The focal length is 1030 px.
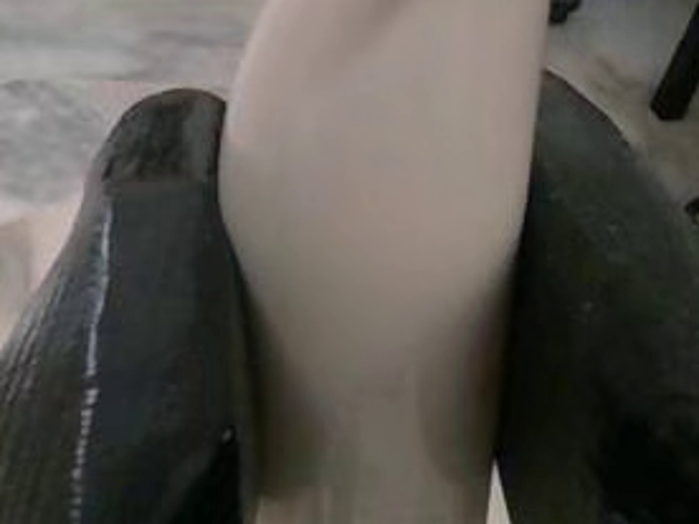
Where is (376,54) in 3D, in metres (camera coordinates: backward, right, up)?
(-0.060, 0.002, 0.012)

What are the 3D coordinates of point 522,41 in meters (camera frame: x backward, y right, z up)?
(-0.064, 0.011, 0.014)

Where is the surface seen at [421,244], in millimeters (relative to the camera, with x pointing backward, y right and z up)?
(-66, 5, 1)

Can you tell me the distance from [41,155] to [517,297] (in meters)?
1.08

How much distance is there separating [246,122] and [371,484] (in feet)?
0.10

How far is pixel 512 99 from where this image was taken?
0.07 metres

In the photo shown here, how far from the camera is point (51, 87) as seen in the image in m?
1.18

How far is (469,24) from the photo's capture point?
61mm

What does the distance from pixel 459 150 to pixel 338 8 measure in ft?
0.04

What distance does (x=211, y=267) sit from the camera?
0.07 metres

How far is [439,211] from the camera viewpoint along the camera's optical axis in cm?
6.5

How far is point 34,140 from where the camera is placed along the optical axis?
1113 millimetres

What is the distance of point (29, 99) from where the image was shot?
45.63 inches

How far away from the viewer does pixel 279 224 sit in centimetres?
6.7

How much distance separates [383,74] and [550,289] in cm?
2.1

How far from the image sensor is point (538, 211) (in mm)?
75
